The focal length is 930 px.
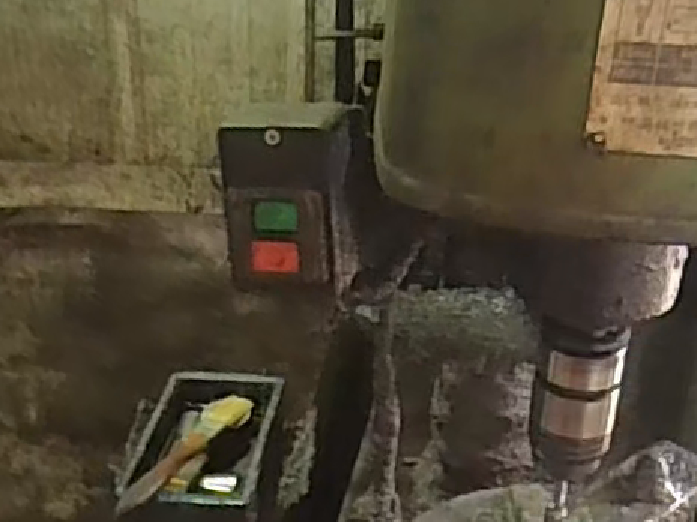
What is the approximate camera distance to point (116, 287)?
1.521 m

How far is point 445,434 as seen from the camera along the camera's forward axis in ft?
2.473

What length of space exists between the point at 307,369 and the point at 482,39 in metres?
1.258

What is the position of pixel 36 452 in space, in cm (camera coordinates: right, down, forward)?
(-55.7, 34.3, 167.9)

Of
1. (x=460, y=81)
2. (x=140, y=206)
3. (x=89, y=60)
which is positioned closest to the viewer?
(x=460, y=81)

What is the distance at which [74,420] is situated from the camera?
164.6 centimetres

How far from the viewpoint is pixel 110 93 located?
131.2 cm

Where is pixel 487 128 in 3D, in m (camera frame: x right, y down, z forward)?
(0.049, -0.047, 0.328)

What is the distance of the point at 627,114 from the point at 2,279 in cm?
132.0

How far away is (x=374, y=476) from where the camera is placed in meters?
0.690

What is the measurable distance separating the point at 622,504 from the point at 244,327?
1.014 metres

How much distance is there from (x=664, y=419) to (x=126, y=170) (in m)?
0.887

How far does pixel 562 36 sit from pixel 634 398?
1.250 metres

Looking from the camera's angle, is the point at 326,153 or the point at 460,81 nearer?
the point at 460,81

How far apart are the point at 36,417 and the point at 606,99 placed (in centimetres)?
149.5

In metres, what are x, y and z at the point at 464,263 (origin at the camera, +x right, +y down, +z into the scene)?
(0.081, 0.002, 0.650)

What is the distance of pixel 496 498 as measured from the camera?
63.0 centimetres

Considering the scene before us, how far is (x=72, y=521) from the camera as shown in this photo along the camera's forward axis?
1770mm

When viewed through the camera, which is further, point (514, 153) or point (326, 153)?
point (326, 153)

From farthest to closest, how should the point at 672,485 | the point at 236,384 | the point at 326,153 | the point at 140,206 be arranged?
1. the point at 140,206
2. the point at 236,384
3. the point at 672,485
4. the point at 326,153

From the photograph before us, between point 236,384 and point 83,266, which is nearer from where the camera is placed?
point 236,384

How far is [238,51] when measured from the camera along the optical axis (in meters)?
1.296

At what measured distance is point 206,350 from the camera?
5.219ft
